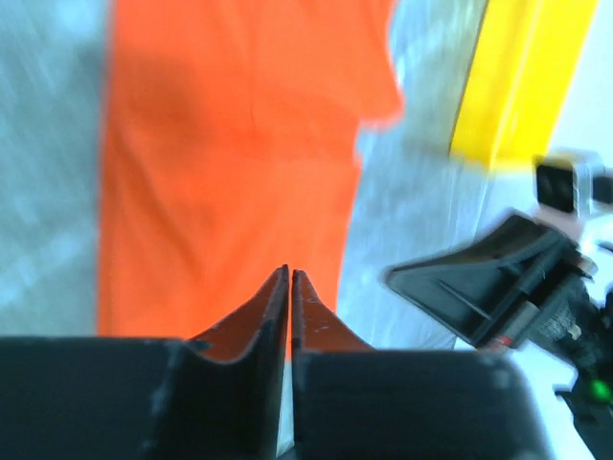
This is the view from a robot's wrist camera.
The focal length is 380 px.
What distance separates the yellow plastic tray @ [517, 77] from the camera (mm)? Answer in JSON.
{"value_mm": 419}

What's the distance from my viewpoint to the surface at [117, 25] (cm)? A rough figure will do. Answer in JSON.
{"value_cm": 19}

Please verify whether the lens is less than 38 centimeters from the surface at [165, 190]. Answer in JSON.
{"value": true}

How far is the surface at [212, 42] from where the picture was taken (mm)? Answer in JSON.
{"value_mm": 213}

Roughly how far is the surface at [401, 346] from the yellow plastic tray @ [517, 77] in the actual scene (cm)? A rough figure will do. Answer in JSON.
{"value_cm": 42}

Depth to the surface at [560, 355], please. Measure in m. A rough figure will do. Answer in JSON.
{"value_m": 0.28}

